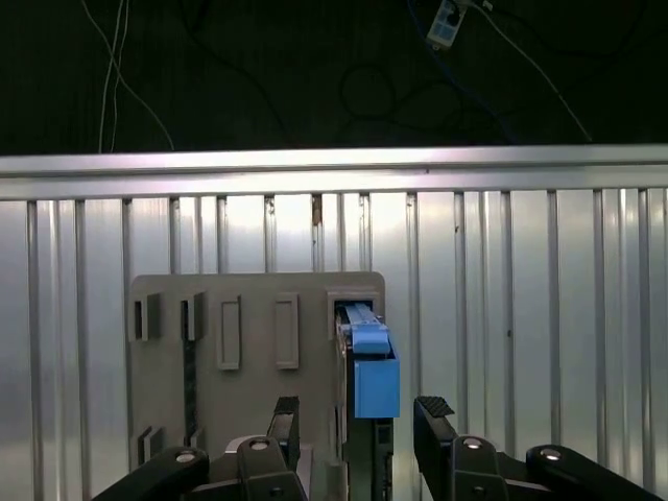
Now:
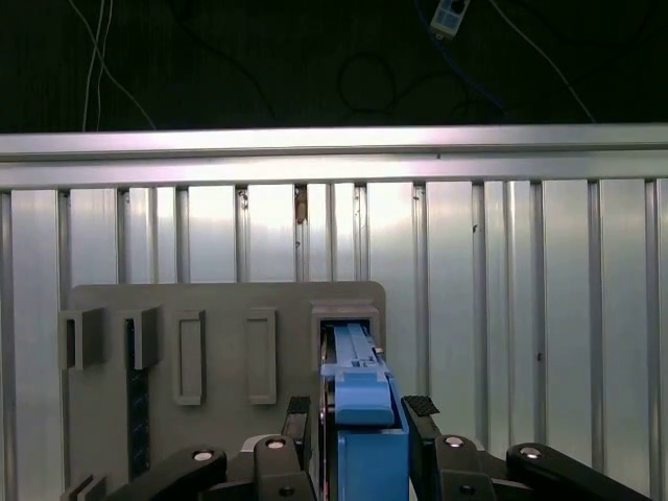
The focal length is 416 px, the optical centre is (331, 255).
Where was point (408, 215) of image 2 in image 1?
[403, 219]
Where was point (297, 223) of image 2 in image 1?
[314, 225]
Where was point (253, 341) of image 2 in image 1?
[280, 319]
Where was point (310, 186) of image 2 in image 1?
[324, 195]
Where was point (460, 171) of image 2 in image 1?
[445, 184]
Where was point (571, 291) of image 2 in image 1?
[534, 280]
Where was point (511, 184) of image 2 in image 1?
[486, 193]
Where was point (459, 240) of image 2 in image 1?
[444, 239]
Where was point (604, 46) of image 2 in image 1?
[591, 57]
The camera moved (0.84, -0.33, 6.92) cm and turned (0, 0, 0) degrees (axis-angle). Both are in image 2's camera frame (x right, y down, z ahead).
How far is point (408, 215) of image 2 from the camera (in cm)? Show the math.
In image 1: (403, 219)
Lens distortion: small
Corrected for the turn = (403, 219) rotated by (0, 0, 0) degrees = (403, 219)
Disparity in x = 403 - 408 = -5 px, too small to triangulate
Depth by eye ~ 27.9 cm
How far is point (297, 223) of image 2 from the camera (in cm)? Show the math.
In image 1: (314, 225)
Lens distortion: small
Corrected for the turn = (314, 225) rotated by (0, 0, 0) degrees = (314, 225)
Disparity in x = 314 - 297 = 17 px
Pixels from centre = 314 - 331 = -17 px
Depth = (focal length * move right - pixels from centre * move ahead) / disparity = (416 * 0.84 - (-17) * 6.92) / 17 = (349.44 - (-117.64)) / 17 = 467.08 / 17 = 27.5 cm
